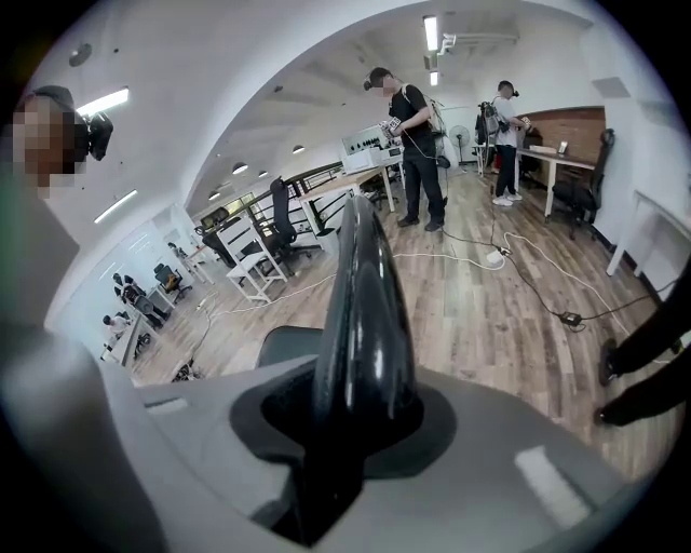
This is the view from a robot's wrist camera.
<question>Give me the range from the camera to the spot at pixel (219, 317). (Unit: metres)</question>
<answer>1.79</answer>
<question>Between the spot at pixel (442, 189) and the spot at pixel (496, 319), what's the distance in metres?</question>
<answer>3.16</answer>
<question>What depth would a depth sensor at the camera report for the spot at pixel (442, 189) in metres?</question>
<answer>2.90</answer>
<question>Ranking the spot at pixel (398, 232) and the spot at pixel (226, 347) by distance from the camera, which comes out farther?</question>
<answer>spot at pixel (398, 232)</answer>
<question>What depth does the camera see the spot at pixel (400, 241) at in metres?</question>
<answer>1.77</answer>
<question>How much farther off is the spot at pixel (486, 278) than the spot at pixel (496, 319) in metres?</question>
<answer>0.24</answer>
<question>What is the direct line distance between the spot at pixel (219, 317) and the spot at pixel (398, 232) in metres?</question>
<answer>2.57</answer>
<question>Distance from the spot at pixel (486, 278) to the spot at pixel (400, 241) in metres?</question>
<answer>0.98</answer>
